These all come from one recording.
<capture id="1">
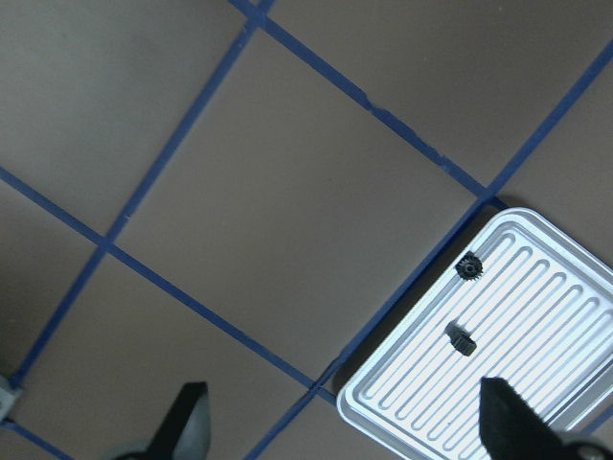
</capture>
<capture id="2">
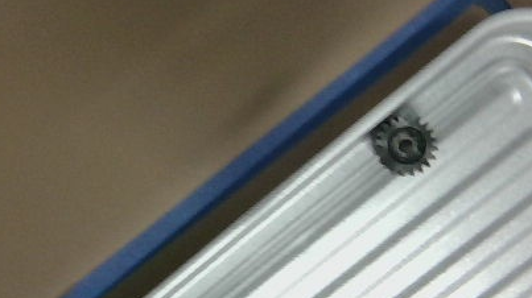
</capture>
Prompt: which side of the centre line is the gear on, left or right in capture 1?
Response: right

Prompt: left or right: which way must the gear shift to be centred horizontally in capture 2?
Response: left

